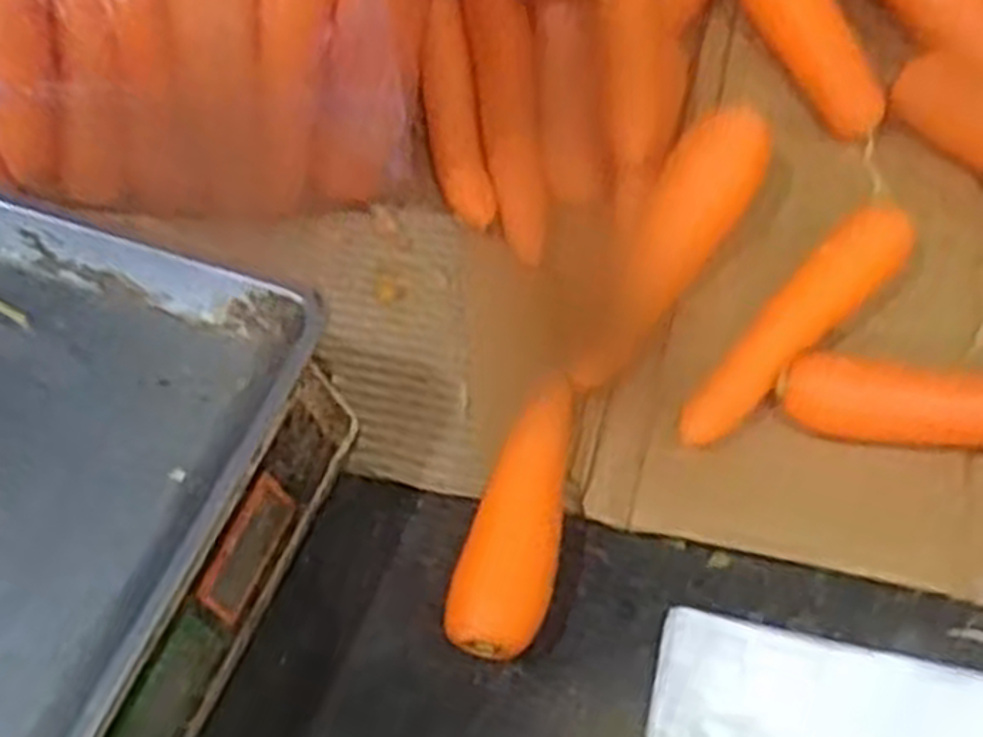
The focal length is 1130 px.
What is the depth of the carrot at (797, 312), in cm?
52.2
